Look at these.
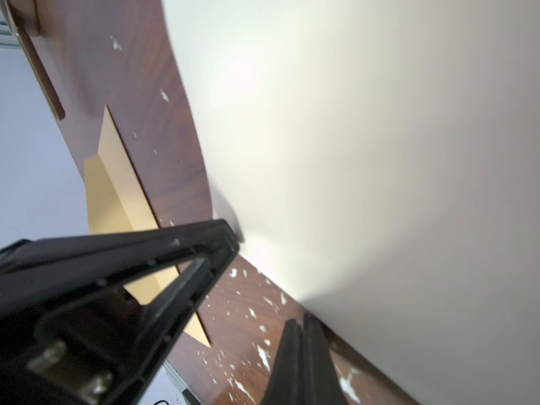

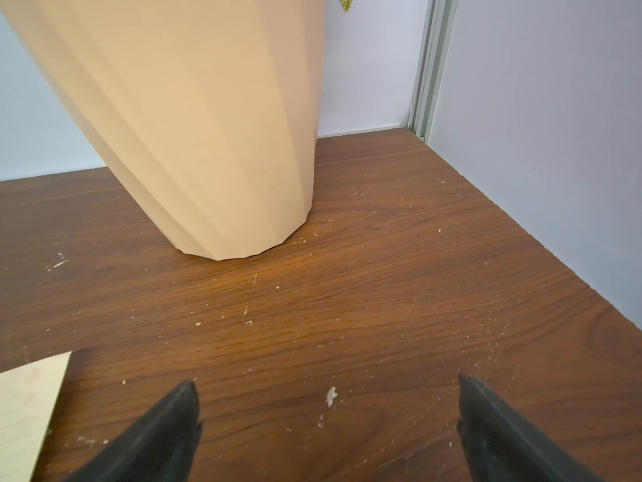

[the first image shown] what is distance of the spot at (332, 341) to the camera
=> About 9 cm.
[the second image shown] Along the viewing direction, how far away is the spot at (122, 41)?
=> About 13 cm.
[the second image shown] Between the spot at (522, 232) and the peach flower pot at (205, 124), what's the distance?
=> About 34 cm.
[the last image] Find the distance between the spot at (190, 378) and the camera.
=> About 19 cm.
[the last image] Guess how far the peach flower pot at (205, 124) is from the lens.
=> About 17 cm.
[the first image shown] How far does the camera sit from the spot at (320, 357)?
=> About 7 cm.
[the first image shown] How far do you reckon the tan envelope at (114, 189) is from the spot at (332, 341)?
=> About 28 cm.
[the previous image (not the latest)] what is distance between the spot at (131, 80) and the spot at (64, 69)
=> About 22 cm.
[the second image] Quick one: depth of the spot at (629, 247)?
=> About 27 cm.
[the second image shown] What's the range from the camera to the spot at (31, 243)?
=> About 29 cm.
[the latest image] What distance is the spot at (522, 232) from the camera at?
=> About 31 cm.
